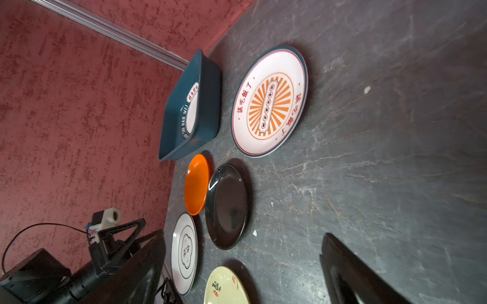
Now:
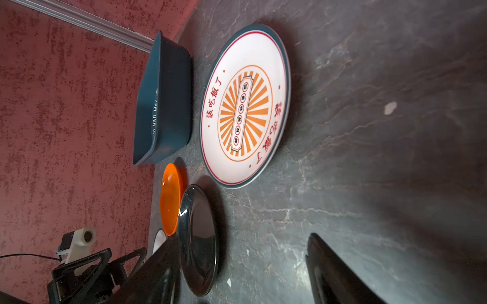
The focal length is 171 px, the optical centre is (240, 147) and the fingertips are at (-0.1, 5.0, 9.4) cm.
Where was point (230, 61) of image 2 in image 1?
[260, 71]
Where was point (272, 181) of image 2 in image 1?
[293, 147]
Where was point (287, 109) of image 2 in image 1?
[305, 96]
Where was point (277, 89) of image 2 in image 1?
[297, 86]
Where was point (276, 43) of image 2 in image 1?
[297, 57]
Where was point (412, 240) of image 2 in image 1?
[379, 157]
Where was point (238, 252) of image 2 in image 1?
[263, 207]
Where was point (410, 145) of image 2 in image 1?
[377, 107]
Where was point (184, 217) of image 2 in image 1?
[213, 191]
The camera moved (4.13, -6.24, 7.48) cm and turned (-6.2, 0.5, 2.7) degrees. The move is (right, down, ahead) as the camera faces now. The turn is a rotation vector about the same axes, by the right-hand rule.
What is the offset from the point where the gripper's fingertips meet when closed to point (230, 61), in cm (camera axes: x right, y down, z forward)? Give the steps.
Same point in image 1: (260, 71)
Lens distortion: small
Without the rotation = (260, 71) rotated by (6.2, -0.5, -2.7) degrees = (255, 47)
Shift in x = 255 - 230 = 25 px
Pixels from centre = 255 - 240 = 15 px
Depth = (focal length * move right - pixels from centre * move ahead) / shift = (171 * 4.13 - 15 * 7.48) / 25 = (706.23 - 112.2) / 25 = 594.03 / 25 = 23.8 cm
Right of the camera ~ -1.3 cm
Down from the camera ~ -11.2 cm
Offset = (right, down, depth) - fingertips = (-1.3, -11.2, 23.8) - (-0.1, 5.0, 9.4) = (-1.2, -16.2, 14.4) cm
Between the fingers? no
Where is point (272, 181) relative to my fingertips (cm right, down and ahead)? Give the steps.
Same point in image 1: (293, 147)
Lens distortion: small
Without the rotation = (293, 147) rotated by (6.2, -0.5, -2.7) degrees = (291, 126)
Shift in y = 126 - 181 = -55 px
Pixels from centre = 126 - 147 = -21 px
Depth = (focal length * move down - pixels from centre * move ahead) / shift = (171 * (-6.24) - (-21) * 7.48) / (-55) = (-1067.04 - (-157.08)) / (-55) = -909.96 / (-55) = 16.5 cm
Right of the camera ~ 3.1 cm
Down from the camera ~ 3.1 cm
Offset = (right, down, depth) - fingertips = (3.1, 3.1, 16.5) - (-0.1, 5.0, 9.4) = (3.2, -1.9, 7.1) cm
Between the fingers? no
